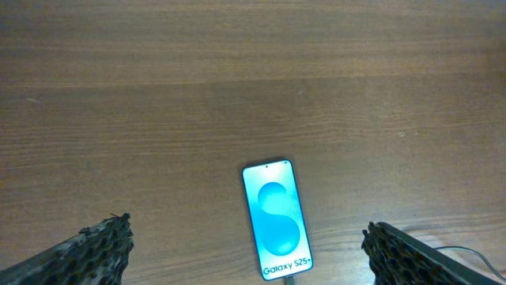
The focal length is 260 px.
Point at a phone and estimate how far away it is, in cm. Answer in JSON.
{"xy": [278, 225], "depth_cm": 36.2}
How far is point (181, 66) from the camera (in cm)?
38.4
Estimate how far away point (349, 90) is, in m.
0.422
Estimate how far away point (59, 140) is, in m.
0.342
